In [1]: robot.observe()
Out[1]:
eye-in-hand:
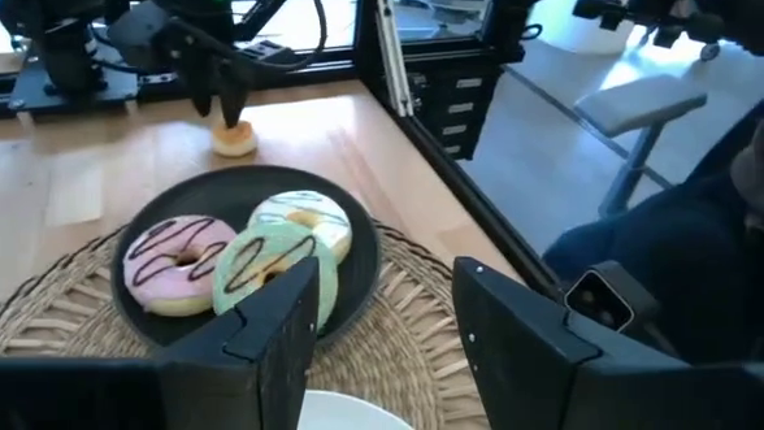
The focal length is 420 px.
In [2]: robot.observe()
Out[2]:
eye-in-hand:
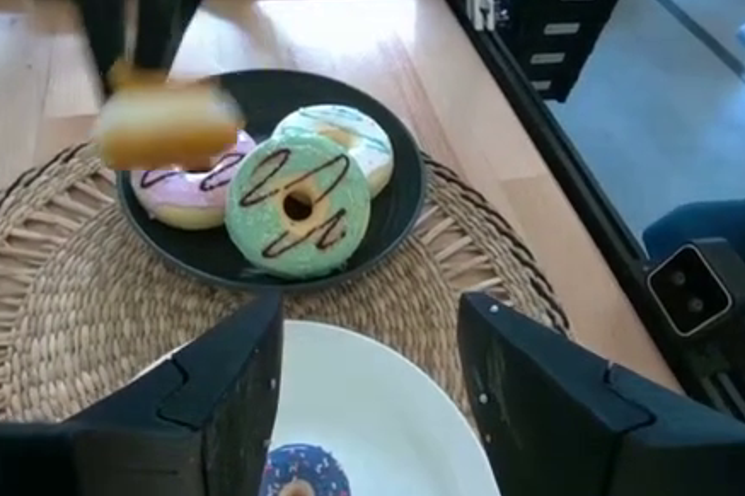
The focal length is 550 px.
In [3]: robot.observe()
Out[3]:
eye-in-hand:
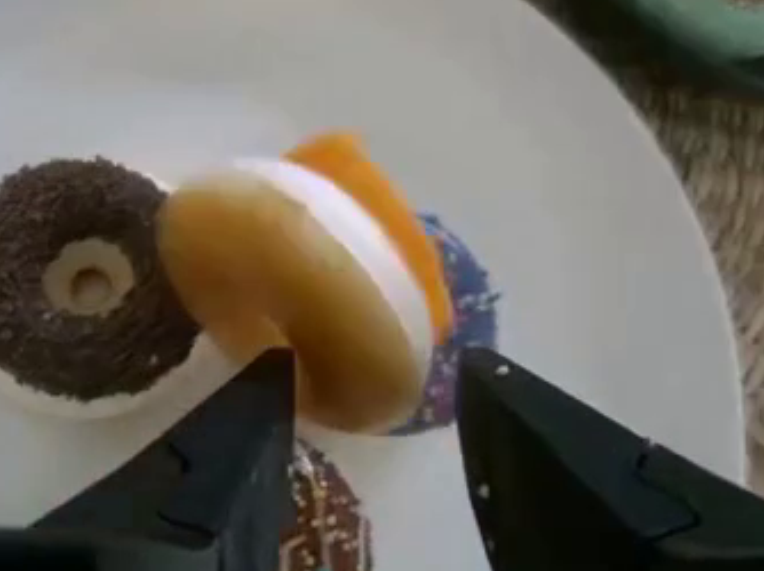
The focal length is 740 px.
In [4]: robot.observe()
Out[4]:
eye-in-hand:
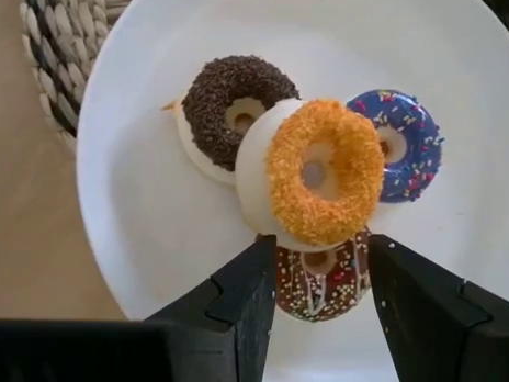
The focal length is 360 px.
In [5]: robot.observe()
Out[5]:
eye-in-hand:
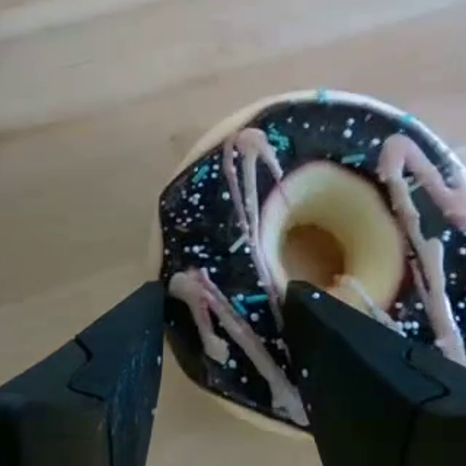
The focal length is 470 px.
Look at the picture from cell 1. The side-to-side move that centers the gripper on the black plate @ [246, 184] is 4 inches to the left.
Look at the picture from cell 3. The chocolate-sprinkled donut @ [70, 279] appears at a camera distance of 5 inches.
